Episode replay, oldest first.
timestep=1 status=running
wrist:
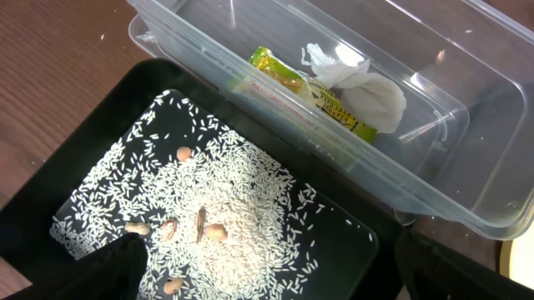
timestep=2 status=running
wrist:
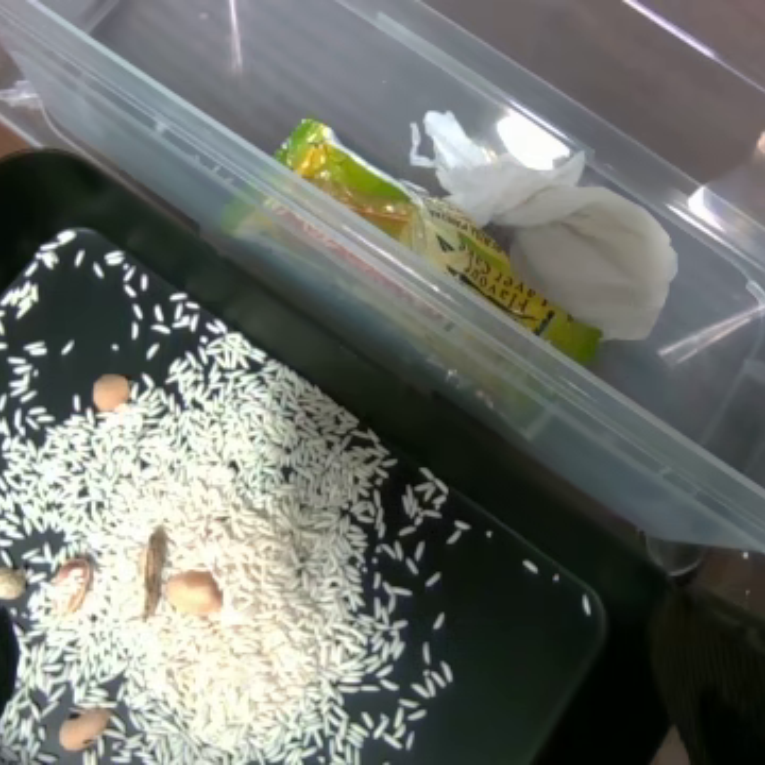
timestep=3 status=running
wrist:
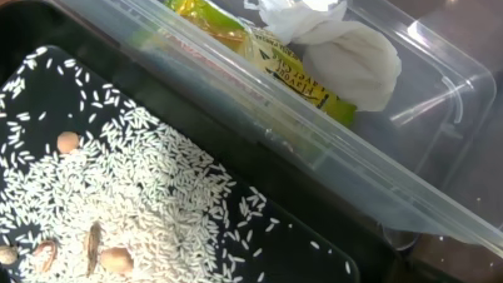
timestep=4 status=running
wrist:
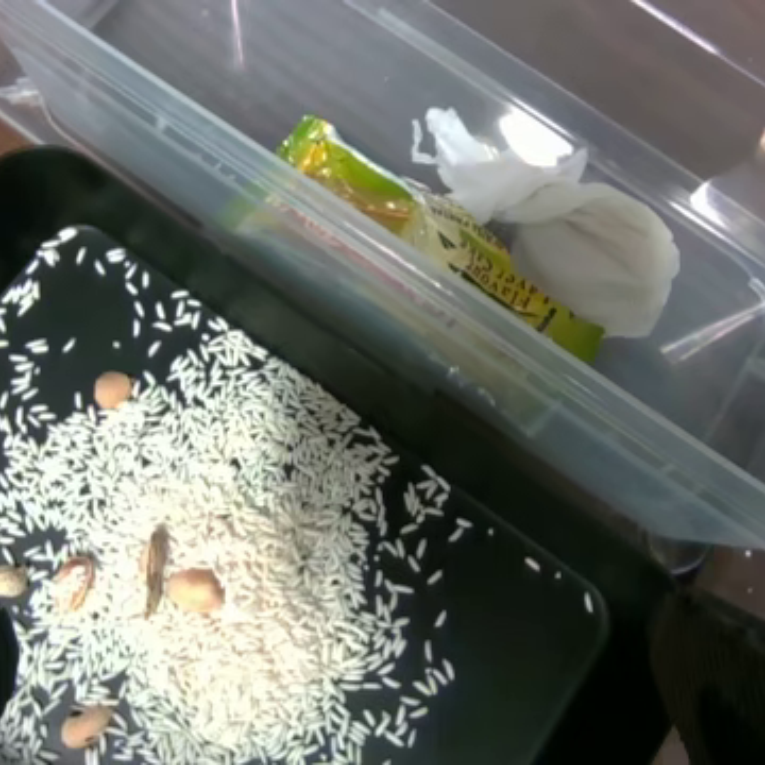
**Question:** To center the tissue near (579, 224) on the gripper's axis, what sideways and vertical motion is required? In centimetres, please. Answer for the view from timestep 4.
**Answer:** 8.5 cm to the right; 1.9 cm up

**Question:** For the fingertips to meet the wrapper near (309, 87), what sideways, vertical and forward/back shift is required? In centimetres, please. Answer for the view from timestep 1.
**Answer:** 3.7 cm to the right; 1.6 cm up; 17.5 cm forward

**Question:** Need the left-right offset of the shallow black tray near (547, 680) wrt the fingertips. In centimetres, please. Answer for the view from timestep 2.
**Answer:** 7.6 cm to the right

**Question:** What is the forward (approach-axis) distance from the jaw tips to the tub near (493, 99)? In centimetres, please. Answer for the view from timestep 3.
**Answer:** 17.2 cm

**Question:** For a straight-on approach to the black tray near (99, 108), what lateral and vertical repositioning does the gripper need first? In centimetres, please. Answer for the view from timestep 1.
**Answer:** 13.5 cm to the left; 0.8 cm up

